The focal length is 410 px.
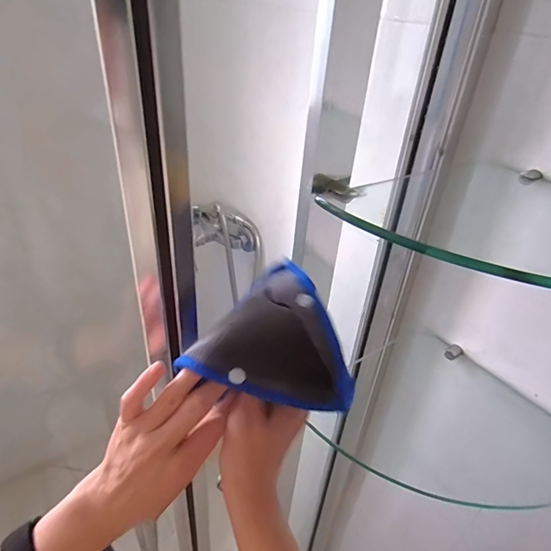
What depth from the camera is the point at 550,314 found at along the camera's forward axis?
0.457 metres

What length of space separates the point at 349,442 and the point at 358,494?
15.7cm

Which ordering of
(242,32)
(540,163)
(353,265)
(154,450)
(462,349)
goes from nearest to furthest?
(154,450) → (540,163) → (462,349) → (353,265) → (242,32)

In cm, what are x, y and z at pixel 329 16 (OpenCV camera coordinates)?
(3.7, -17.4, 27.1)

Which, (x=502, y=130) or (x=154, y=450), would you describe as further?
(x=502, y=130)

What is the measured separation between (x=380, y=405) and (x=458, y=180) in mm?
418

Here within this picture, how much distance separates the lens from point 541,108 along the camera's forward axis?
40.0cm

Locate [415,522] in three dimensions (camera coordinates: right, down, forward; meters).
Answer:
(0.248, 0.441, 0.724)

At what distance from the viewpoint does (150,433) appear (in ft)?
0.980

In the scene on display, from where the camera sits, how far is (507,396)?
0.519 metres

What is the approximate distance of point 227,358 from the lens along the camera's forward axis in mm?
292

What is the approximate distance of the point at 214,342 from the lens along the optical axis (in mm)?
291

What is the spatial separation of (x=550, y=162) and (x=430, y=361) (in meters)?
0.312

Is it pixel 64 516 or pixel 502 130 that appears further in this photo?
pixel 502 130

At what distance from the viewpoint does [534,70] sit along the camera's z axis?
0.397m

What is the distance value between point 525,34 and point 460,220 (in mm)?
198

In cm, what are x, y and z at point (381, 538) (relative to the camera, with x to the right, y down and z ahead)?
(20.7, 51.3, 79.4)

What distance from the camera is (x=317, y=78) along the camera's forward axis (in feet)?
0.961

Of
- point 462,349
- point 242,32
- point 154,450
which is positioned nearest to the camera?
point 154,450

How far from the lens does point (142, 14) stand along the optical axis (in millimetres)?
231

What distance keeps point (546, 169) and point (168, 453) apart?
1.456 feet

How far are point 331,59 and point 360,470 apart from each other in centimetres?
77.4

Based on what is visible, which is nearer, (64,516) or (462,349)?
(64,516)
